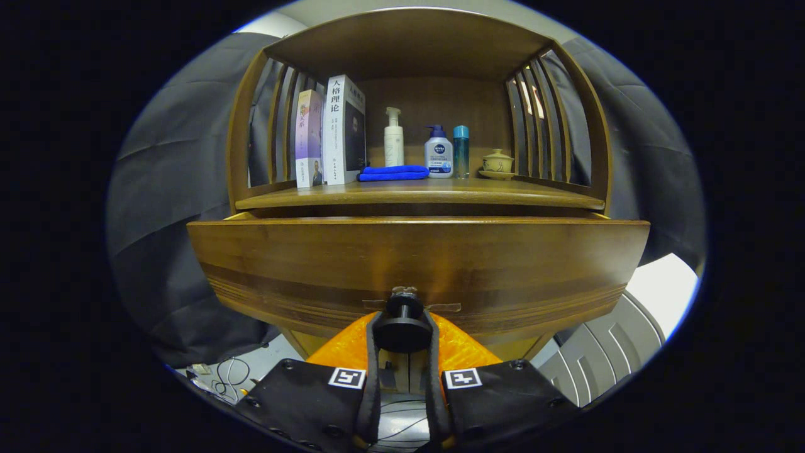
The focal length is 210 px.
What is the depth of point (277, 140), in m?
0.311
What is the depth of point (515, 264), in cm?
12.5
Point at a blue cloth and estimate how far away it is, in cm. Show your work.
Location: (404, 172)
Opposite edges: (359, 174), (428, 171)
Size in the image = sqrt((428 - 359)^2 + (174 - 171)^2) = 69 px
Actual size: about 13.1 cm
Depth = focal length * actual size / size in the image = 210 * 13.1 / 69 = 39.9 cm
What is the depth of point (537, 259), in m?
0.123
